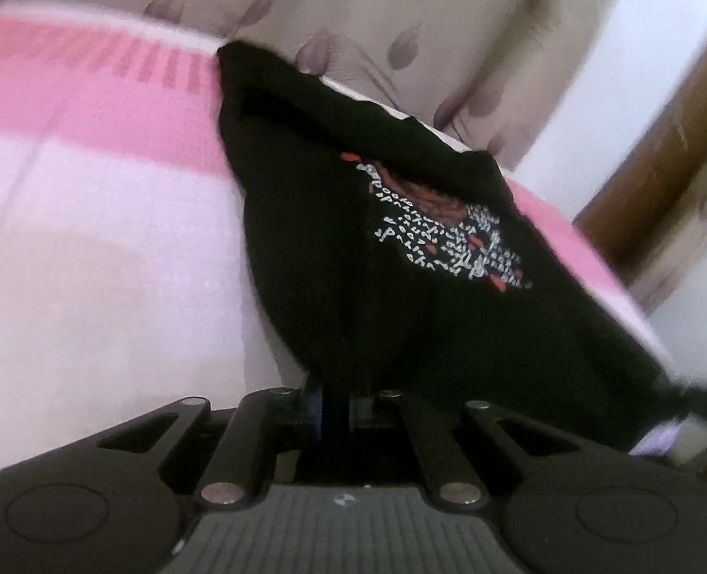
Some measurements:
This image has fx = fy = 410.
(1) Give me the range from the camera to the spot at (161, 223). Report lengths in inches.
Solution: roughly 7.9 in
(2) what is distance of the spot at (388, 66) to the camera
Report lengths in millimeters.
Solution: roughly 616 mm
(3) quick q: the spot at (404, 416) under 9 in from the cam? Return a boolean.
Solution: true
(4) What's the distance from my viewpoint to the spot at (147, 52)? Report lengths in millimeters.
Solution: roughly 352 mm
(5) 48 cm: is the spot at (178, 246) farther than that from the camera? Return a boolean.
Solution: false
